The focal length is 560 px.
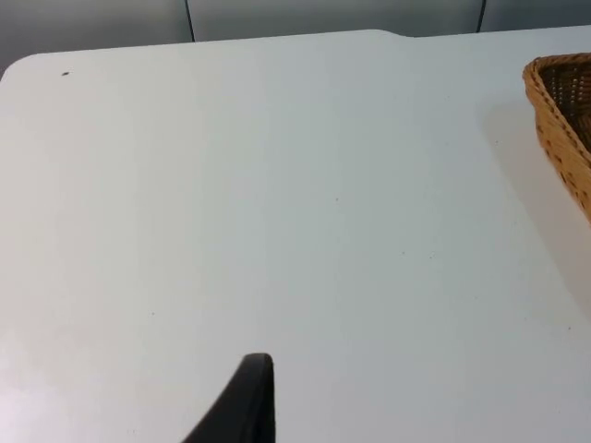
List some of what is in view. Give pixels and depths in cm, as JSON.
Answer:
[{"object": "grey partition wall", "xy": [93, 17], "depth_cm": 78.9}]

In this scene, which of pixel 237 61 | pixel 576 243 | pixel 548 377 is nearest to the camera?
pixel 548 377

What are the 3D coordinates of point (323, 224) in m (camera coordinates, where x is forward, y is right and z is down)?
(0.528, 0.023, -0.007)

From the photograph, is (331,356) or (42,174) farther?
(42,174)

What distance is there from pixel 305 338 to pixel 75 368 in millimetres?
175

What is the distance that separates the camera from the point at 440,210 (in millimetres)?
534

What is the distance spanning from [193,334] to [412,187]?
0.836 ft

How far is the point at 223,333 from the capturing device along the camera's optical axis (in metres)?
0.45

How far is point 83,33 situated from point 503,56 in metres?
0.57

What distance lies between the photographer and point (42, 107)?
2.206ft

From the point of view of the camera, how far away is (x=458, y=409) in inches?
15.90

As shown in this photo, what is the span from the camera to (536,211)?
52.8cm

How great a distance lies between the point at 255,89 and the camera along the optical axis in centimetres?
68.2

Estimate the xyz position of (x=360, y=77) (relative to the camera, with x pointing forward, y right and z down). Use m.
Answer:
(0.691, 0.075, -0.188)

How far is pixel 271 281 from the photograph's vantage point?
0.48 metres

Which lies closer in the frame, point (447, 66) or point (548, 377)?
point (548, 377)

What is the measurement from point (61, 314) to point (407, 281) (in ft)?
0.94

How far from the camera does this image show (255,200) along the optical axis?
0.55 m
